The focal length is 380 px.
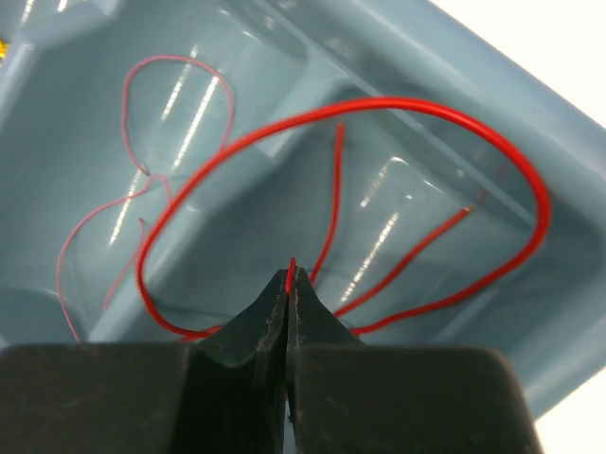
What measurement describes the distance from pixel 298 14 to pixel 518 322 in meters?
0.135

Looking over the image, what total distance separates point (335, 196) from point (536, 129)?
0.110m

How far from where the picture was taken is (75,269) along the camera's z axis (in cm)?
26.4

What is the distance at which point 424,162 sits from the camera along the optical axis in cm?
17.9

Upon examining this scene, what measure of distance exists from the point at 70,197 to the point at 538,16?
0.941ft

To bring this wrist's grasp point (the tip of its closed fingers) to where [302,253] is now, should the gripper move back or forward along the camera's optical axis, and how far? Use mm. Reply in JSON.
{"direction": "forward", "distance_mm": 65}

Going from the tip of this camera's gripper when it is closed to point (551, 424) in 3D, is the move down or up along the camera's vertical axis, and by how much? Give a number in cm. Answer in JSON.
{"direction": "down", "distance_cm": 8.2}

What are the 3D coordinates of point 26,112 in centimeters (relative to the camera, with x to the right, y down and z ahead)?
(-14.5, -6.1, 19.3)

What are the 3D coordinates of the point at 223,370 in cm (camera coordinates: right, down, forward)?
(-0.9, 1.6, 4.2)

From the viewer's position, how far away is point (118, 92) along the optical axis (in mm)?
220

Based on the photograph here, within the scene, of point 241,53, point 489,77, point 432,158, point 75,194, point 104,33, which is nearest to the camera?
point 489,77

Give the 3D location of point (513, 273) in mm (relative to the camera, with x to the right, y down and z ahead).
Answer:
(77, 16, 136)

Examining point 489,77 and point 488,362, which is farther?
point 489,77

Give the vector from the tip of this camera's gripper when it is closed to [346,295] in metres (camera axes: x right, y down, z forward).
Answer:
(0.029, 0.018, 0.064)

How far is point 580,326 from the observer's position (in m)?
0.108

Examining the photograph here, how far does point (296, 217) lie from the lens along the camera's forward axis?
20.6cm

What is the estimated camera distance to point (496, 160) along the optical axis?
0.124m

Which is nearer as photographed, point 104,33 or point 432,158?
point 432,158

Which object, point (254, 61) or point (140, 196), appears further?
point (140, 196)

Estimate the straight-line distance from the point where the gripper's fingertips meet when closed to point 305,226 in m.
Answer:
0.064

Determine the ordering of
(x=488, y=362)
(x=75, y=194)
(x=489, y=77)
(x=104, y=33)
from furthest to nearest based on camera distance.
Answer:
(x=75, y=194) → (x=104, y=33) → (x=489, y=77) → (x=488, y=362)

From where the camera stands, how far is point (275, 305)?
0.103m

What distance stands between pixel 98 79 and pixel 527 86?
0.211m

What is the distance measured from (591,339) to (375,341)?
0.106 metres

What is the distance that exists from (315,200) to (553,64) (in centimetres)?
13.6

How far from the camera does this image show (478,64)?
0.359ft

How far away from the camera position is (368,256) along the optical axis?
20.7 cm
